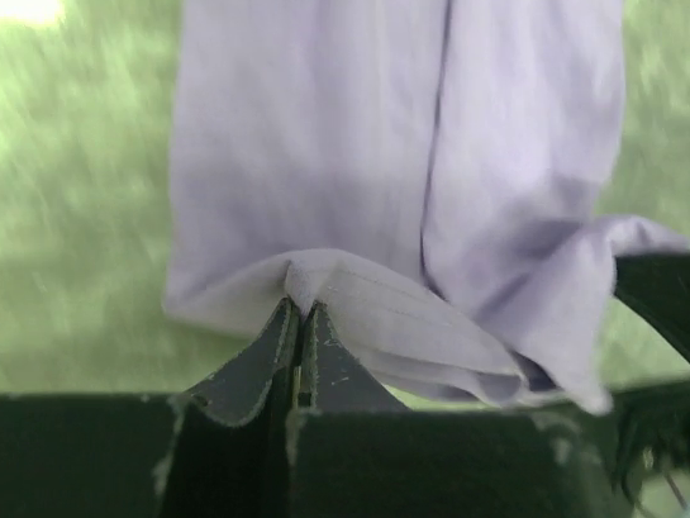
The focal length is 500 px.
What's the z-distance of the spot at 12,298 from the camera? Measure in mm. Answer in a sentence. The spot at 12,298 has a depth from the camera of 165 mm.
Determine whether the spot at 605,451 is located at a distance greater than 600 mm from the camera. no
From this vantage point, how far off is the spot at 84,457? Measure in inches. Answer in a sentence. The range from the camera to the spot at 84,457 is 1.2 in.
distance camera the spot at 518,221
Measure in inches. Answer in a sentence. The spot at 518,221 sits 10.1 in from the camera.
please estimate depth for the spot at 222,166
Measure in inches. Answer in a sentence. Looking through the camera, the spot at 222,166 is about 7.4 in away.
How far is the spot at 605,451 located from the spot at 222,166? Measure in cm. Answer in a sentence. The distance of the spot at 605,451 from the spot at 222,166 is about 34.5 cm.
